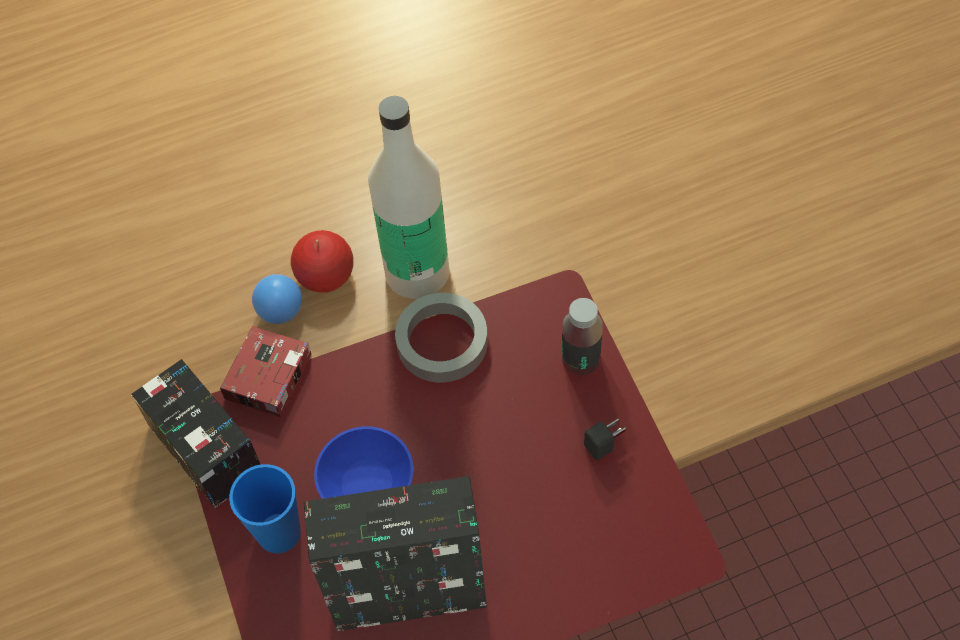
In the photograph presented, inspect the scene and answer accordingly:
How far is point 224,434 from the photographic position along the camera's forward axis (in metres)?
1.429

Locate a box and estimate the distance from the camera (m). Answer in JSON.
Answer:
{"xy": [266, 371], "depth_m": 1.524}

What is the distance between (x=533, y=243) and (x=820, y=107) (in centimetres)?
41.1

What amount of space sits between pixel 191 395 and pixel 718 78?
2.553 feet

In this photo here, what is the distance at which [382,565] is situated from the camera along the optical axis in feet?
4.139

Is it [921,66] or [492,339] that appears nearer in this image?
[492,339]

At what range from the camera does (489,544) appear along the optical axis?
1.440 meters

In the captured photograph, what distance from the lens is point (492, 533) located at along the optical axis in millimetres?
1446

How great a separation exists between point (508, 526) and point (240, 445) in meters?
0.293

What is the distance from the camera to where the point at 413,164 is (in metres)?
1.413

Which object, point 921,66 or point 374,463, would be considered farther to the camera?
point 921,66

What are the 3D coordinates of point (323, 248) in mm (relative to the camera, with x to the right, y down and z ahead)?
(-177, -81, 1558)

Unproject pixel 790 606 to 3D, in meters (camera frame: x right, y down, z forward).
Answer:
(0.473, 0.436, 2.093)

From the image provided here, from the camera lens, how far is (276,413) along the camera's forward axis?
1.519 m

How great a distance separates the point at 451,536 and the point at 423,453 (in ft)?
0.890

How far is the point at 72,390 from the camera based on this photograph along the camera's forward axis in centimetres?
155.3

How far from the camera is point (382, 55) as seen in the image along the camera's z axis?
1.788 metres

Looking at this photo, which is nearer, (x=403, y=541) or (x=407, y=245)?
(x=403, y=541)
